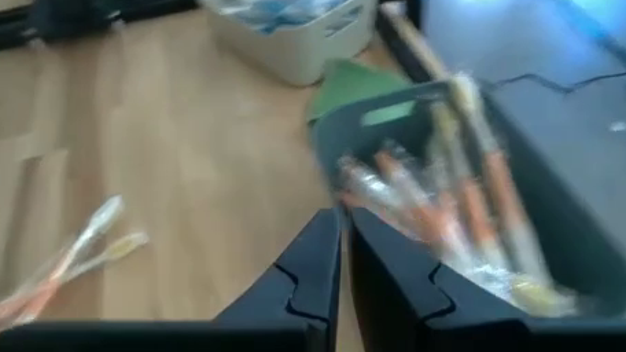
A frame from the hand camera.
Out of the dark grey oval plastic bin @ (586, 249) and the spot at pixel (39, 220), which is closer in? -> the dark grey oval plastic bin @ (586, 249)
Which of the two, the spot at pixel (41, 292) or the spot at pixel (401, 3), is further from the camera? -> the spot at pixel (401, 3)
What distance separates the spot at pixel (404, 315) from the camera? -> 6.6 centimeters
